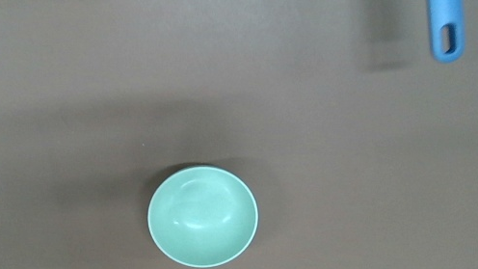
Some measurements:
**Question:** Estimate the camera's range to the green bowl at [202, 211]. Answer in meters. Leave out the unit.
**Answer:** 0.502

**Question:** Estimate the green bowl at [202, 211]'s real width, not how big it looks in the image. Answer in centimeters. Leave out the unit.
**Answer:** 13.7

